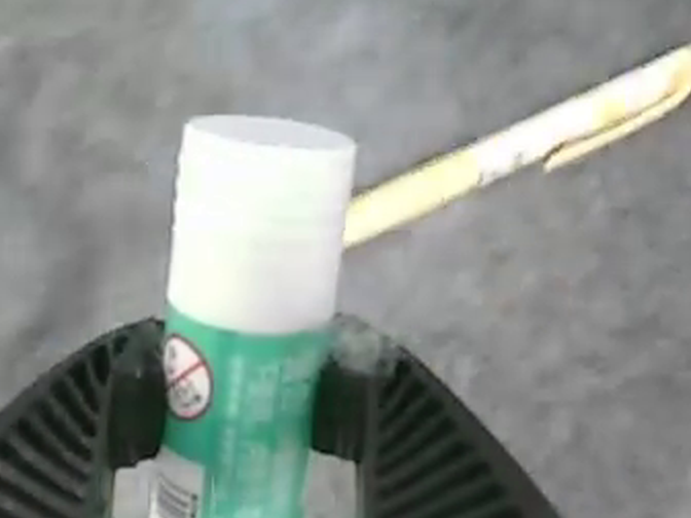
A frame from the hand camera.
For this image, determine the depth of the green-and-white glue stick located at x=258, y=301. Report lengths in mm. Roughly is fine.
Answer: 117 millimetres
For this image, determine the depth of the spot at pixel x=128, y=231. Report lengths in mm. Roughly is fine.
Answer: 265 millimetres
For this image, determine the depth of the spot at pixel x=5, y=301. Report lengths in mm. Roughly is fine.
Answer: 267 millimetres
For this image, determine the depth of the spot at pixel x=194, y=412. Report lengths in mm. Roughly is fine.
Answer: 121 millimetres
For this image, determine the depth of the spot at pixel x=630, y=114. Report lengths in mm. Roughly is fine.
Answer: 261 millimetres
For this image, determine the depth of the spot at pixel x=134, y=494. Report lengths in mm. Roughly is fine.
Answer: 277 millimetres
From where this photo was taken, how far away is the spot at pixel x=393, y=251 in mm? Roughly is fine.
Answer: 267 millimetres
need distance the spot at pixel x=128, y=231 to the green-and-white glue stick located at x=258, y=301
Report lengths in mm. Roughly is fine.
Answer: 157 millimetres
